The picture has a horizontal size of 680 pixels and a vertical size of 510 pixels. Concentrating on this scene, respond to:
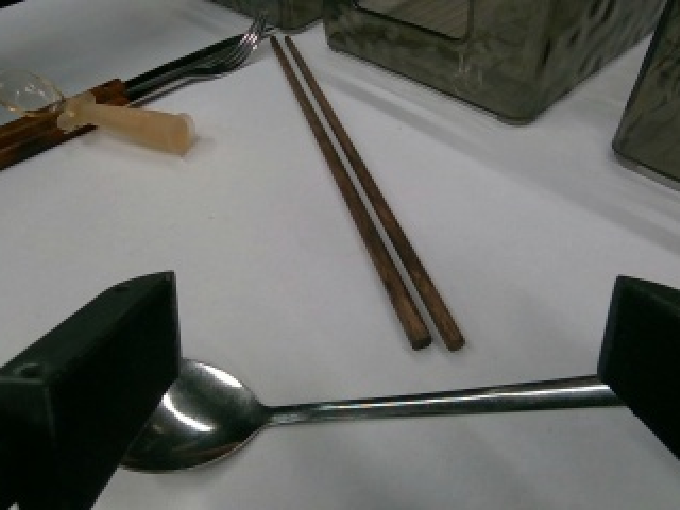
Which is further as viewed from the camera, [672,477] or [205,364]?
[205,364]

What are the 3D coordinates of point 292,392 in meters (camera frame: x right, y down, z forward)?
(-0.015, 0.043, 0.146)

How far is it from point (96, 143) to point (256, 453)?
0.21m

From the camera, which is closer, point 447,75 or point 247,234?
point 247,234

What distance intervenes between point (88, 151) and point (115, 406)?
0.23m

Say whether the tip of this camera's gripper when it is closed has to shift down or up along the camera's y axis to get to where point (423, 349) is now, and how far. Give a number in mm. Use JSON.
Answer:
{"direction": "down", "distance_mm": 24}

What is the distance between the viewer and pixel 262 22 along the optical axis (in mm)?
318

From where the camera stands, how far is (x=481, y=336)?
0.15 m

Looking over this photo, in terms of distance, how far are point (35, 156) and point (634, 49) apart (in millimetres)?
338

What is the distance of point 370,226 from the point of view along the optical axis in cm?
18.4

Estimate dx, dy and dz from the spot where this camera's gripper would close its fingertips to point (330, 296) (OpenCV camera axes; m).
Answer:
(-0.013, 0.009, 0.056)

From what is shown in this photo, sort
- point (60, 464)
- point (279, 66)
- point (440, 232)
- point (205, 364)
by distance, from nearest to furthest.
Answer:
point (60, 464) < point (205, 364) < point (440, 232) < point (279, 66)

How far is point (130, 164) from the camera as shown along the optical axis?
24.4cm

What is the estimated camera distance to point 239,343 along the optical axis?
0.16m

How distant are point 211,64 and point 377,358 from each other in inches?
9.25

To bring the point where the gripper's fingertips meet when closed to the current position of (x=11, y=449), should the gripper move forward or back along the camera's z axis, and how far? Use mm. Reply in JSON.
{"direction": "back", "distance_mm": 56}

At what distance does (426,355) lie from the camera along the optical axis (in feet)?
0.48

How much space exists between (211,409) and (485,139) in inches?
6.44

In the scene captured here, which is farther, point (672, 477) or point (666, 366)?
point (672, 477)

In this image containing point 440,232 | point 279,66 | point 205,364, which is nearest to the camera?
point 205,364

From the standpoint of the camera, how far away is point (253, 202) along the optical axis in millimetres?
209

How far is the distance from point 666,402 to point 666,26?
140 mm

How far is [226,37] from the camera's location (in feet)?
1.09

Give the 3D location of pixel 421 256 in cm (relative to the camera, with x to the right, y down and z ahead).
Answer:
(3.1, 0.0, 17.4)

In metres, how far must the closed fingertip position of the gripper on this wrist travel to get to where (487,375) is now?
0.05

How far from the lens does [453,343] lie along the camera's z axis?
145mm

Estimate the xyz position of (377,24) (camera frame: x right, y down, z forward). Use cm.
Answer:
(2.0, -12.4, 24.8)
